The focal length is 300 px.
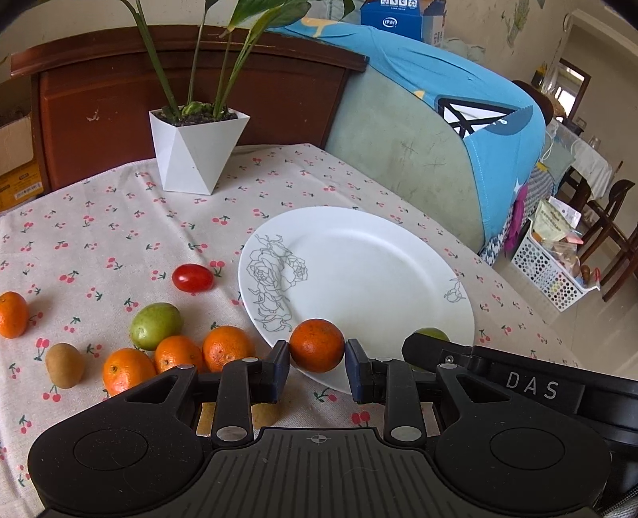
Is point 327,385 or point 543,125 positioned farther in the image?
point 543,125

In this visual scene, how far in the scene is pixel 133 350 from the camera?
13.5cm

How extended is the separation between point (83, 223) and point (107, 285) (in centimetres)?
9.5

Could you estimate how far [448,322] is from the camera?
235 millimetres

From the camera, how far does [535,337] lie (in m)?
0.272

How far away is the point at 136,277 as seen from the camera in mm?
196

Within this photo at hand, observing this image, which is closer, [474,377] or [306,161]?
[474,377]

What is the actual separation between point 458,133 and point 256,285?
33.2 centimetres

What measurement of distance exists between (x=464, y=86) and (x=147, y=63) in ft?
1.271

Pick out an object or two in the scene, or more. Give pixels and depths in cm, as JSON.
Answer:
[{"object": "table", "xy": [120, 223], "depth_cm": 23.0}, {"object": "potted plant", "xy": [197, 154], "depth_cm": 25.3}, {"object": "orange", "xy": [317, 345], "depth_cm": 14.5}, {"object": "white plate", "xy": [359, 271], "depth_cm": 26.0}]

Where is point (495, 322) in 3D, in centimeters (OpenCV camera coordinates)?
(18.2, 4.9, 27.0)

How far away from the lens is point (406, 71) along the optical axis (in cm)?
35.4

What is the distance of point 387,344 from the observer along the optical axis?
8.33 inches

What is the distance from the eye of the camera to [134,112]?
0.809ft

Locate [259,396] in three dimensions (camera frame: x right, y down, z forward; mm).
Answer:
(-22, 44, 102)

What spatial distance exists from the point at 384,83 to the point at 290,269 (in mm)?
355

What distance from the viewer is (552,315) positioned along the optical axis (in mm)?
964
